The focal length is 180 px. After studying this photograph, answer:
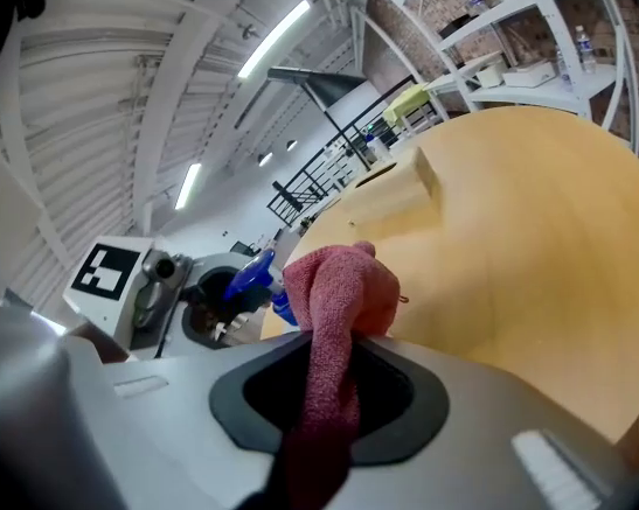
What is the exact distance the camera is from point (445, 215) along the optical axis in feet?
0.830

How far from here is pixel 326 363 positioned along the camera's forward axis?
80 millimetres

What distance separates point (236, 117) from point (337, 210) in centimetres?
405.0

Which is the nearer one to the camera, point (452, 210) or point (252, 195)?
point (452, 210)

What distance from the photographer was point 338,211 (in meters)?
0.666

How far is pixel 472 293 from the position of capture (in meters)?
0.158

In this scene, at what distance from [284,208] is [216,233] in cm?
191.5

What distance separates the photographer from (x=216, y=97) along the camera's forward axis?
7.001 feet

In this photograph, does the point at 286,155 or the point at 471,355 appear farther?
the point at 286,155

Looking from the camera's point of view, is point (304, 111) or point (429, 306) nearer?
point (429, 306)

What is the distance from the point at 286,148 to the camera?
4.677 metres

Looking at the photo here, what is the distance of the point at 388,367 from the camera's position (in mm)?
65

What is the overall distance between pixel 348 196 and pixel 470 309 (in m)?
0.362

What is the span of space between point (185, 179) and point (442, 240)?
3.859 meters

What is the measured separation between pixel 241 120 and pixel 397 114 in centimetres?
338.5

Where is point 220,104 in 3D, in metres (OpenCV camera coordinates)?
(-1.859, -2.674, 2.363)

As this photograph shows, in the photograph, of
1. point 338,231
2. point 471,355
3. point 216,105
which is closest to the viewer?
point 471,355

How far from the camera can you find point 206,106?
2.156m

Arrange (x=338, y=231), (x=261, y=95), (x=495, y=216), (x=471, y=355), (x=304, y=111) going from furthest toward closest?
(x=304, y=111) > (x=261, y=95) > (x=338, y=231) > (x=495, y=216) > (x=471, y=355)

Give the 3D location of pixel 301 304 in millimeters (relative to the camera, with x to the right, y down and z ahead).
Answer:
(-11, 31, 110)

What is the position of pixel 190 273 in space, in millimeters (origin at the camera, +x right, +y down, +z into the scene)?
(-123, 19, 151)

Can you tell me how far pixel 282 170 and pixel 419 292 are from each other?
18.062ft

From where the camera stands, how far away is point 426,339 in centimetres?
17.2
